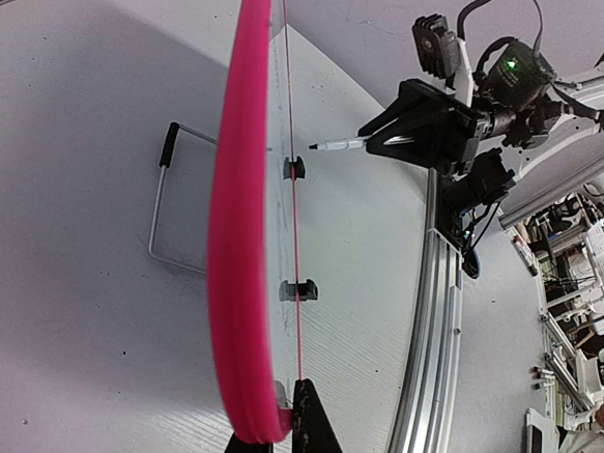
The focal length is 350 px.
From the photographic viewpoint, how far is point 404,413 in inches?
14.70

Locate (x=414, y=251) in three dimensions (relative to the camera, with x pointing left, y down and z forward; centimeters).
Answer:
(-17.7, 4.0, 53.5)

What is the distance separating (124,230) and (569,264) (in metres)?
4.074

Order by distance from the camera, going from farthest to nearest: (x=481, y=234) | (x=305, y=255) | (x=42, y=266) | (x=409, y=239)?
(x=481, y=234) > (x=409, y=239) > (x=305, y=255) > (x=42, y=266)

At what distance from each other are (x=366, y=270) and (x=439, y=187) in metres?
0.325

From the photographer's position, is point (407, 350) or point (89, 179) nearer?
point (89, 179)

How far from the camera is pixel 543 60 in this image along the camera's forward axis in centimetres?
28.0

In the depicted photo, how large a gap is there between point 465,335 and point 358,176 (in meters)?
0.315

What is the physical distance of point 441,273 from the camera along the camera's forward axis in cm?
53.8

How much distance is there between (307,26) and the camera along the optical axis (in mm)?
686

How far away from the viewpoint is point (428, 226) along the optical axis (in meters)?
0.595

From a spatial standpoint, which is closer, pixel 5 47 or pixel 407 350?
pixel 5 47

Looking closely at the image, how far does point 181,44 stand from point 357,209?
0.347 m

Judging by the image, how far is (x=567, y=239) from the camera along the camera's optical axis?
103.99 inches

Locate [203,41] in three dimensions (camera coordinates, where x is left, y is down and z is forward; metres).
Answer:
(0.145, -0.274, 0.462)

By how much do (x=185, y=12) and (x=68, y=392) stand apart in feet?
1.770

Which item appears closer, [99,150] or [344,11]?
[99,150]

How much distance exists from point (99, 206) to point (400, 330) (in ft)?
1.237

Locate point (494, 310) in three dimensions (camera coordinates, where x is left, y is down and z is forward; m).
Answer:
(-0.387, 0.171, 0.626)

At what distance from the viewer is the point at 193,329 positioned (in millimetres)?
282

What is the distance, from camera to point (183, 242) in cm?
31.2

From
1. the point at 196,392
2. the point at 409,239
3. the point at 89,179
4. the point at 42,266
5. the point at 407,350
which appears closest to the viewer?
the point at 42,266

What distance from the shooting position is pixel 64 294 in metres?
0.226
